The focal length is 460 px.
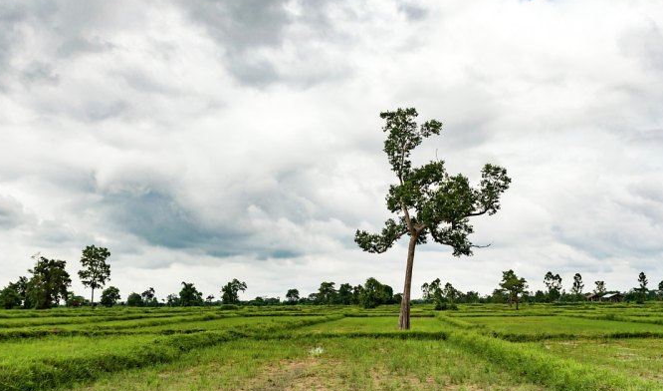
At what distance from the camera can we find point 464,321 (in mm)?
40185

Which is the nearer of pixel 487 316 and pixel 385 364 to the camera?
pixel 385 364

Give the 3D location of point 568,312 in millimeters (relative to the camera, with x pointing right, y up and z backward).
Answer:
(30473, -15031, -59320)

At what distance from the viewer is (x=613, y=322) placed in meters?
42.8

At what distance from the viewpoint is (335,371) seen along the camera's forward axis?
16643 millimetres

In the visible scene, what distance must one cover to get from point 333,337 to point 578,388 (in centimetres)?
1908

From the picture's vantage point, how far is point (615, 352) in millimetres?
22145

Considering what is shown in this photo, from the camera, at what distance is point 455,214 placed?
34031mm

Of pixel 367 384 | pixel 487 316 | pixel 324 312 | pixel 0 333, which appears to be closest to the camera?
pixel 367 384

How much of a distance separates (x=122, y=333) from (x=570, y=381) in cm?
2990

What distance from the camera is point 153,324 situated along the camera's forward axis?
39730mm

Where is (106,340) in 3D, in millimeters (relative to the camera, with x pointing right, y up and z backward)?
(-13104, -8423, -26620)

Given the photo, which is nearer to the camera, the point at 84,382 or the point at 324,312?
the point at 84,382

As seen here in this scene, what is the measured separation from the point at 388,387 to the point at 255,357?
29.0ft

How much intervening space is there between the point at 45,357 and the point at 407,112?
29262 millimetres

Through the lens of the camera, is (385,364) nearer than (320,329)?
Yes

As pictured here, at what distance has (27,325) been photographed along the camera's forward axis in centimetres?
3571

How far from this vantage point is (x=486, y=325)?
3766 cm

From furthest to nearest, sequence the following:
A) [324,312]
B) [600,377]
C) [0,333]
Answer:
[324,312], [0,333], [600,377]

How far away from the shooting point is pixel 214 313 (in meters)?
55.9

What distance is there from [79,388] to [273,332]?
19363 mm

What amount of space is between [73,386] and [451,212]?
86.3ft

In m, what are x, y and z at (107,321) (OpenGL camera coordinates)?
(-20.91, -11.74, -42.65)
